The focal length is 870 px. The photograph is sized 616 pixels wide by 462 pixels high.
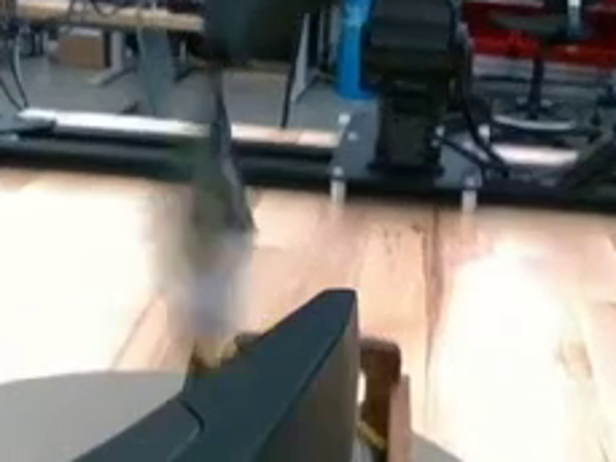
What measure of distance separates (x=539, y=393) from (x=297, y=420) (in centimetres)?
39.4

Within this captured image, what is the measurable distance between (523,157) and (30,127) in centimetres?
43.5

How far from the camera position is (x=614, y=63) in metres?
3.58

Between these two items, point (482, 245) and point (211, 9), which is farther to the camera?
point (482, 245)

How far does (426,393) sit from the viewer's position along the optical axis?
0.45 meters

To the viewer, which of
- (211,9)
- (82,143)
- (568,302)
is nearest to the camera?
(211,9)

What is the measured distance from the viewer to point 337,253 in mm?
609

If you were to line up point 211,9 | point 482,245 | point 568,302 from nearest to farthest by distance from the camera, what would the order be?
point 211,9 → point 568,302 → point 482,245

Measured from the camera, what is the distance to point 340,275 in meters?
0.58

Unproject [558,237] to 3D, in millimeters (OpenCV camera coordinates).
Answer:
(191, 5, 646)

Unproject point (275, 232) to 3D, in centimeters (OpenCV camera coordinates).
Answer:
(-2.1, 0.0, 64.3)

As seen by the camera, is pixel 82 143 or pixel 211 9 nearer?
pixel 211 9

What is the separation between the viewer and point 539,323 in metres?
0.52

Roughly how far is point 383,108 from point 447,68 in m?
0.07

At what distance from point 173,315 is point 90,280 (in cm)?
7.1

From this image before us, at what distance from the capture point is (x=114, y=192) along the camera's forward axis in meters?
0.70

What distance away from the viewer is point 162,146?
0.78 m

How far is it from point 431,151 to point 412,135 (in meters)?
0.02

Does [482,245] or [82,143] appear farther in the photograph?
[82,143]

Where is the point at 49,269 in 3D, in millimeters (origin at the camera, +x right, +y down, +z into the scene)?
(-158, 23, 572)

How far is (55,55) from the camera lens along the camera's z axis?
12.835 feet

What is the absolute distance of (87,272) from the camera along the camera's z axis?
22.58 inches

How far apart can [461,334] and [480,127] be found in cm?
30.4
